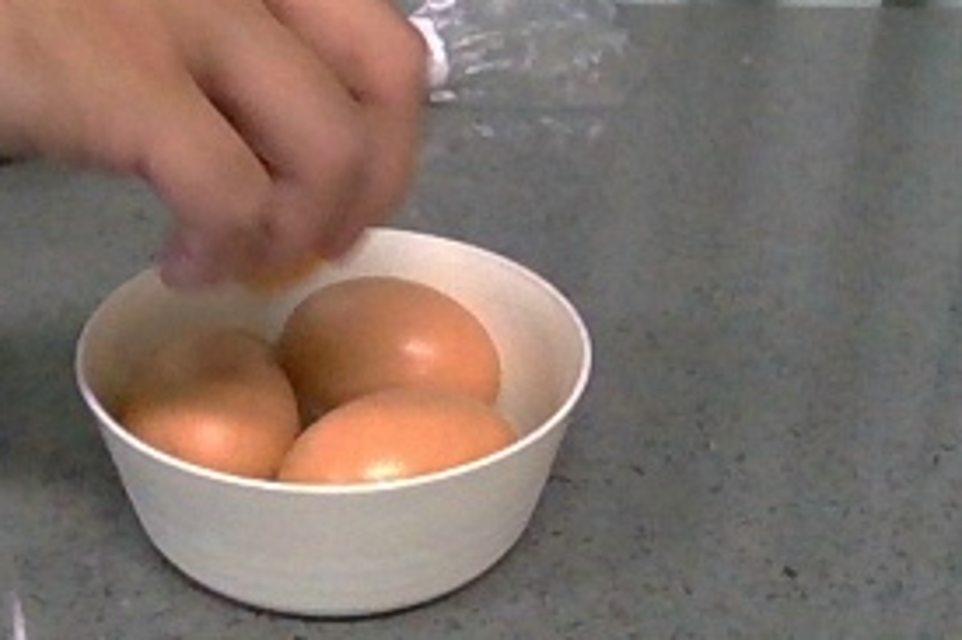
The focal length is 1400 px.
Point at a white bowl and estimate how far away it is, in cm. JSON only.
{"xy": [330, 550], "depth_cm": 28.9}
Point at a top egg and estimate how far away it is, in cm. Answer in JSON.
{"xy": [362, 337], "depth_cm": 34.4}
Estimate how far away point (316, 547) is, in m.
0.288
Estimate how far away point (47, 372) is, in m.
0.403
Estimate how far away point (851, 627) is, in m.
0.307
